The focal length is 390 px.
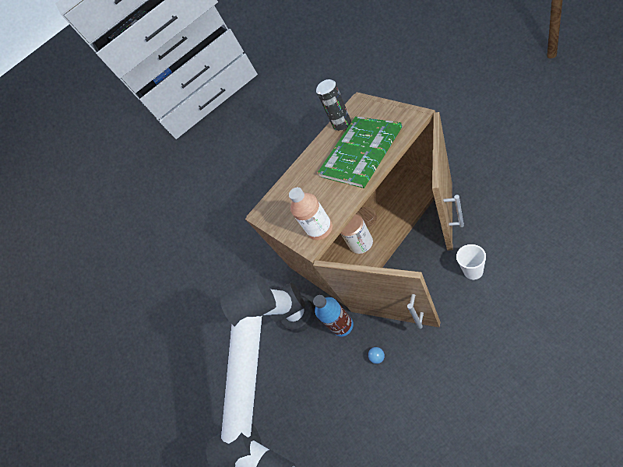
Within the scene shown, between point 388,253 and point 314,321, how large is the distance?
0.950 ft

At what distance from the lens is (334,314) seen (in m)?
0.965

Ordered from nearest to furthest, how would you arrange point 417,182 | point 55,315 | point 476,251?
point 476,251, point 417,182, point 55,315

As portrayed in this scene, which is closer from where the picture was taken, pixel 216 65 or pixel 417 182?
pixel 417 182

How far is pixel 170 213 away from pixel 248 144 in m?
0.442

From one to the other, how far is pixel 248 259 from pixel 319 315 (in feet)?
1.495

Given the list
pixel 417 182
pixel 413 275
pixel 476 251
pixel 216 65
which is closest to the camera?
pixel 413 275

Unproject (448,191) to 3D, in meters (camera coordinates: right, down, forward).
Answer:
(0.366, -0.112, 1.052)

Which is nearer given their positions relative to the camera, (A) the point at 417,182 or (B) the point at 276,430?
(B) the point at 276,430

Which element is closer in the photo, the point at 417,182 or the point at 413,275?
the point at 413,275

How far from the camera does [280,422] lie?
1002 mm

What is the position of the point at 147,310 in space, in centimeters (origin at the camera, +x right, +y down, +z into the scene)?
(-58.5, 27.6, 139.9)

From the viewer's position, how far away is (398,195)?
1219 mm

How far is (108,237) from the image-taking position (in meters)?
1.732

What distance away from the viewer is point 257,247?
4.448ft

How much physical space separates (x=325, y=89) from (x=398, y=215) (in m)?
0.430

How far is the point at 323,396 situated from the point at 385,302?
0.294 m

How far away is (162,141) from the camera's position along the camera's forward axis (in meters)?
2.000

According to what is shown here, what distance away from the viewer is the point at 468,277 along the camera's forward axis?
100.2cm

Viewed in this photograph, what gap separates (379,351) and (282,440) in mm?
330

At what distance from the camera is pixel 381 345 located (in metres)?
1.005

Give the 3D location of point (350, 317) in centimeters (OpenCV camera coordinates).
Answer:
(10.4, 22.7, 105.4)

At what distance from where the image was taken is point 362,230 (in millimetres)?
1084
